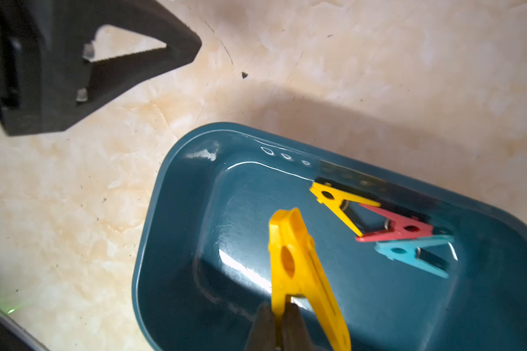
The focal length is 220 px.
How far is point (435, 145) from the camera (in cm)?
18.3
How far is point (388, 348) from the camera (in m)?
0.193
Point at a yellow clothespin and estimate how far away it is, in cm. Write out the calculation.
Pixel: (297, 271)
Edge pixels: (271, 300), (327, 279)
Size in pixels = √((327 - 271)² + (300 - 279)²) = 60 px
True size ≈ 2.2 cm
Distance = focal length × true size / size in pixels = 220 × 2.2 / 60 = 8.1 cm
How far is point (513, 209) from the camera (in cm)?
17.6
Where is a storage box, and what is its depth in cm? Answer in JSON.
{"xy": [168, 275], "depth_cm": 19.6}
